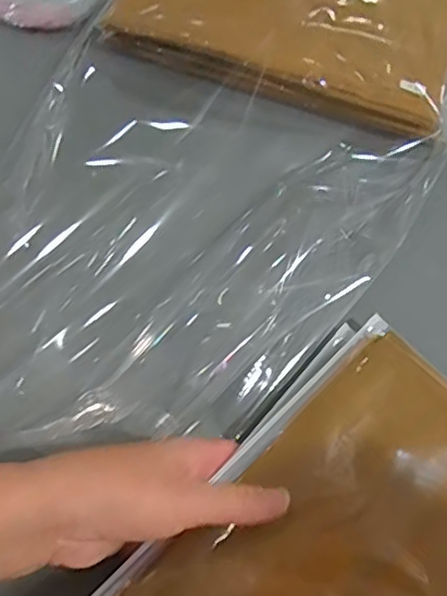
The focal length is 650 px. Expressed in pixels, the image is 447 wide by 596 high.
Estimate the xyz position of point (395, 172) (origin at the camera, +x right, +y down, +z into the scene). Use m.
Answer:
(0.129, -0.094, 0.487)

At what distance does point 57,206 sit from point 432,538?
317 millimetres

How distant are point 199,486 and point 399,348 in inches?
6.39

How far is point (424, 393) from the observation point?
40.4 cm

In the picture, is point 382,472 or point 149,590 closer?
point 149,590

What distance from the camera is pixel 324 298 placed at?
1.389 ft

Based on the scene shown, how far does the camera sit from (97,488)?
0.991ft

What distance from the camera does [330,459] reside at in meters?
0.38

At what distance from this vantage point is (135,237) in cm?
43.6

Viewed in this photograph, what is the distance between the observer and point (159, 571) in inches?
13.34

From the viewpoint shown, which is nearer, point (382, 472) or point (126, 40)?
point (382, 472)

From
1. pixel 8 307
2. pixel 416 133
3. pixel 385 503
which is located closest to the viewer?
pixel 385 503

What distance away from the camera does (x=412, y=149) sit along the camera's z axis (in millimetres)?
495

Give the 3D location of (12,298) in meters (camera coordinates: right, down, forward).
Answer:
(-0.136, 0.000, 0.420)

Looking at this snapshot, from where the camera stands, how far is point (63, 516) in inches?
11.78

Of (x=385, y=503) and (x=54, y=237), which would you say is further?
(x=54, y=237)

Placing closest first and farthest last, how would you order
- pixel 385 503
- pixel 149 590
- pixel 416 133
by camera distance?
pixel 149 590 < pixel 385 503 < pixel 416 133

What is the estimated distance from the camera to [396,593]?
350mm

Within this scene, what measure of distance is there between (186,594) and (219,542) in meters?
0.03

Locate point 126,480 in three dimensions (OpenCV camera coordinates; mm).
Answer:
(-46, 87, 311)

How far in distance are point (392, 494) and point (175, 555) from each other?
0.13 metres

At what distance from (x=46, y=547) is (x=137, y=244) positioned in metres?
0.20

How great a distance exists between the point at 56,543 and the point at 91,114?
324 millimetres
